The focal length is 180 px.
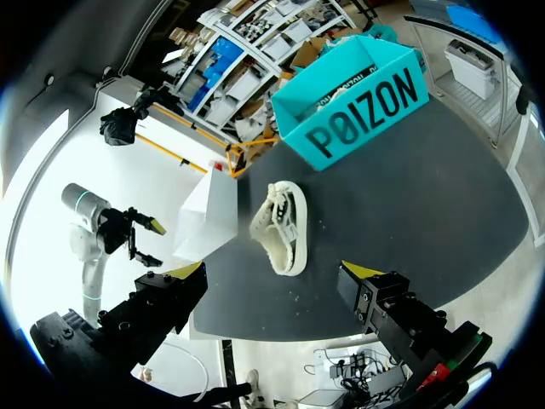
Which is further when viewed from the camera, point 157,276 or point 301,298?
point 301,298

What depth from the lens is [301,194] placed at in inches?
18.73

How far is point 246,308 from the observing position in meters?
0.478

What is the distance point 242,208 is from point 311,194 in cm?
32.7

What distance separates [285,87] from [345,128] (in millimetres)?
300

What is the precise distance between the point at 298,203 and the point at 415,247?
11.76 inches

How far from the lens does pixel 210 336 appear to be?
1.050 meters

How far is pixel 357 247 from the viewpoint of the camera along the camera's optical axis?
1.077 feet

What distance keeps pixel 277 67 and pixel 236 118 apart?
1.119 metres

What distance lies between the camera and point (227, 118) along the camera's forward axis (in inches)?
88.94

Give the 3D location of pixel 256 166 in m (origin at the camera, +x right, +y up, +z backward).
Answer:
(-0.070, 0.151, -0.754)

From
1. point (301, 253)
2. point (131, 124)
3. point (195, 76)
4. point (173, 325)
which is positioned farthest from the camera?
point (195, 76)

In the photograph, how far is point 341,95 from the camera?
0.989 ft

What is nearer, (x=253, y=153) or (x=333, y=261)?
(x=333, y=261)

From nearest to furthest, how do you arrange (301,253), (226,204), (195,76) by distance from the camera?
(301,253), (226,204), (195,76)

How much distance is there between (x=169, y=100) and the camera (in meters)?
1.624

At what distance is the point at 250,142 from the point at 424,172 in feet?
7.385

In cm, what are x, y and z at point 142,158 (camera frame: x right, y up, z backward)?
(-156.6, 51.9, -169.9)

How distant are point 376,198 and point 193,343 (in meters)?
1.832

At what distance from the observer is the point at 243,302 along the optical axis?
498mm

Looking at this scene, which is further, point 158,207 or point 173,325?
point 158,207

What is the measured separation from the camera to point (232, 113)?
7.228 feet

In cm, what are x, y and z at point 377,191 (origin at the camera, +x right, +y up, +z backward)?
(22.3, 2.3, -33.8)
